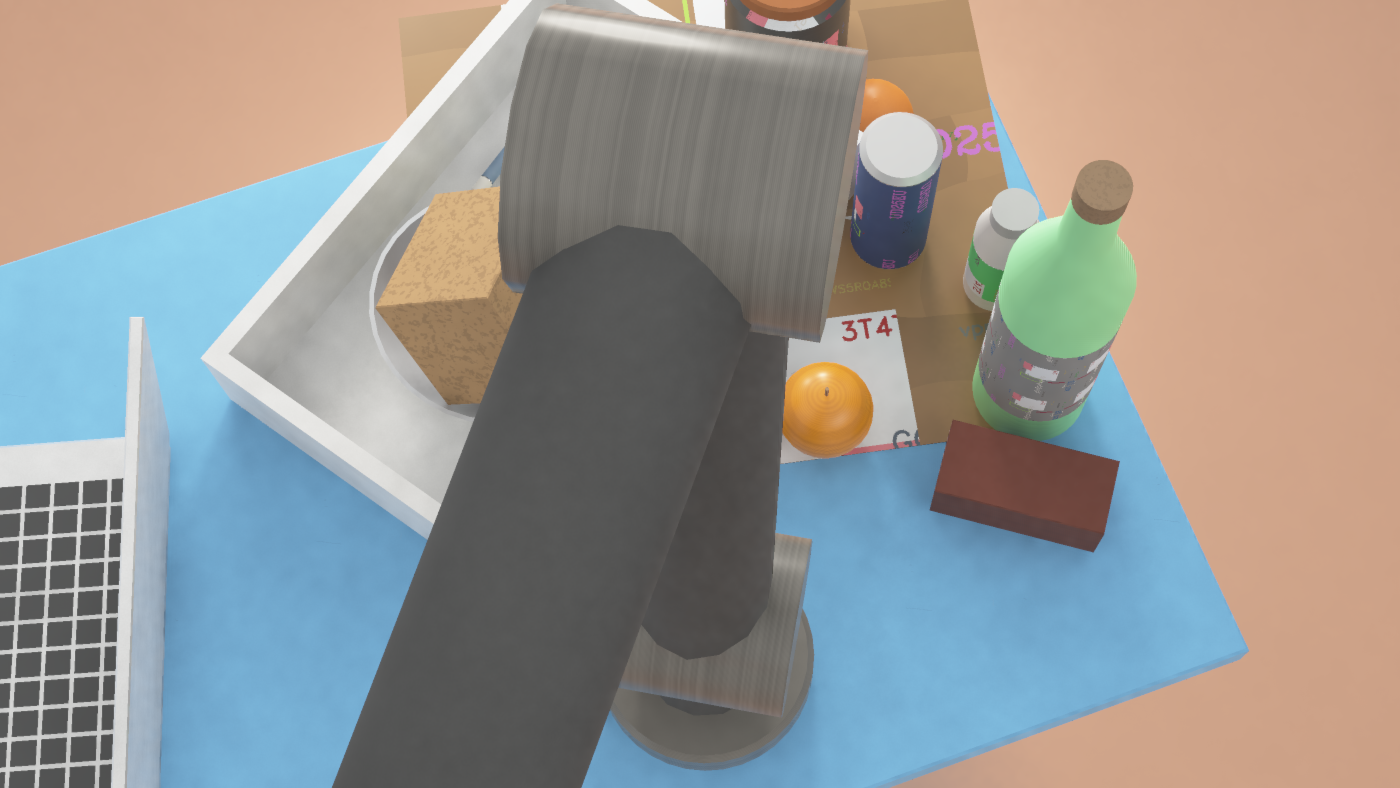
<question>what is distance of point [1116, 342] to the camera
[m]</question>
<answer>2.20 m</answer>
<question>what is distance of the box at [1025, 486] to the camera
[m]</question>
<answer>1.22 m</answer>
<question>what is distance of the can at [895, 189] to the camera
[m]</question>
<answer>1.21 m</answer>
<question>what is distance of point [265, 155] to the camera
[m]</question>
<answer>2.32 m</answer>
<question>what is distance of point [106, 663] to the camera
[m]</question>
<answer>1.23 m</answer>
